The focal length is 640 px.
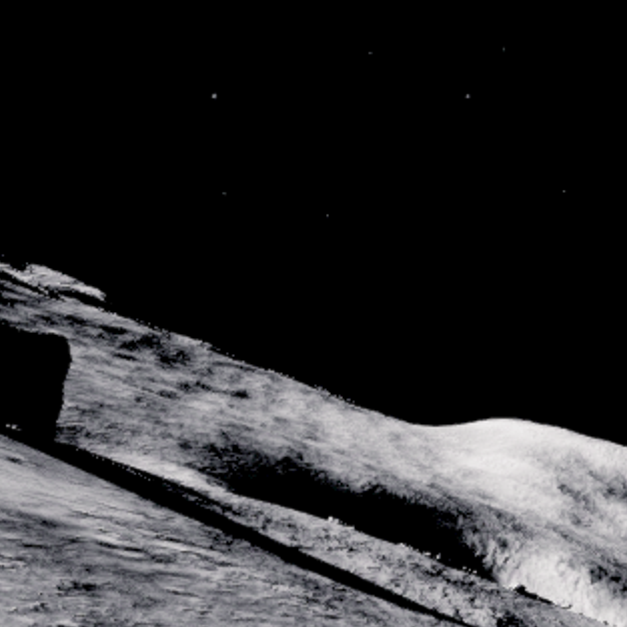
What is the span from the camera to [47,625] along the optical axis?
9.31m

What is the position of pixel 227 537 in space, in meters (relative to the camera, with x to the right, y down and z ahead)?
(-3.63, 10.54, 30.79)

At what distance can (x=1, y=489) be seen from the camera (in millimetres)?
20184

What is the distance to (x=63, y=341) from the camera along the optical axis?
43001 mm

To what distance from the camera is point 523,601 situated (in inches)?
1924

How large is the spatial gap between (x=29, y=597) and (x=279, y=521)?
35763mm

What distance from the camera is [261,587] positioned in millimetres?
18708

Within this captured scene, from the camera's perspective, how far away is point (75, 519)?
19.4 metres

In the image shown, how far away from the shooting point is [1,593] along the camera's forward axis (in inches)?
399

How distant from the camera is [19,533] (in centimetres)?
1481

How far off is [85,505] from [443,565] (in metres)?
39.8

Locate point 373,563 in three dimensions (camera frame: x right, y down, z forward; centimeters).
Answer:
(428, 1622, 4103)

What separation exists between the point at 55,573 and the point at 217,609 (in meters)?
3.29

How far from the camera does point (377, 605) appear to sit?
92.3 ft

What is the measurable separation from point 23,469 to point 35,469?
1.40 metres

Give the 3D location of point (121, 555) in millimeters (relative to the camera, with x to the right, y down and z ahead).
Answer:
(-4392, 5867, 16267)
